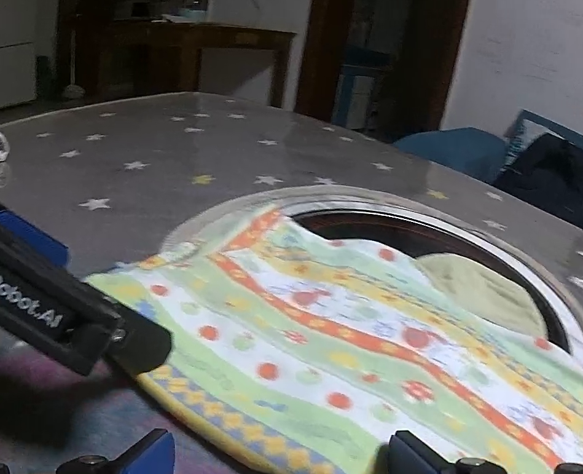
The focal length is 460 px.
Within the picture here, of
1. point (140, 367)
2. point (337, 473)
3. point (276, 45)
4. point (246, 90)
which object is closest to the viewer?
point (337, 473)

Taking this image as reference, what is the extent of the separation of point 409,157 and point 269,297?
1.416 feet

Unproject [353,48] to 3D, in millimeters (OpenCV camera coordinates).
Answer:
(447, -1394, 3121)

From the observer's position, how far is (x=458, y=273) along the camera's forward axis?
28.6 cm

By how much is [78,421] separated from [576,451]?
224 millimetres

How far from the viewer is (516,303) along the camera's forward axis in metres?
0.274

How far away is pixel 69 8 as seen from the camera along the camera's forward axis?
3708 millimetres

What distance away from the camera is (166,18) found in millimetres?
2139

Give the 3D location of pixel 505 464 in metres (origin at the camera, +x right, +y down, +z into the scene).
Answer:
(0.085, 0.084, 0.147)

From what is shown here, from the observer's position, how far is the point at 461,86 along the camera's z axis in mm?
1959

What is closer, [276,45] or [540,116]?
[540,116]

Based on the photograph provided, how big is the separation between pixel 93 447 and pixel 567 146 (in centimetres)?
143.8

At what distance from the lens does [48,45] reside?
375.0 centimetres

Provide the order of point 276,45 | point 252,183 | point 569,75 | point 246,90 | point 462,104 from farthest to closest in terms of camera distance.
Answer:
point 246,90
point 276,45
point 462,104
point 569,75
point 252,183

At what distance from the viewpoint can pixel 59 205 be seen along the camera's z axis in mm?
330

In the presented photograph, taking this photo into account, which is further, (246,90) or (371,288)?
(246,90)

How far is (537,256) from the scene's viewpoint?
0.388 metres

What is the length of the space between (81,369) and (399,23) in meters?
4.442

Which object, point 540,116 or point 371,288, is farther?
point 540,116

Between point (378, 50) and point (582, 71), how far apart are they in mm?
2628

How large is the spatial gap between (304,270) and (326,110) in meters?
2.579

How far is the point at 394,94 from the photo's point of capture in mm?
3869

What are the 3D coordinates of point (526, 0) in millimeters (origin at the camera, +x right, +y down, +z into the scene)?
(1018, -1104, 1640)
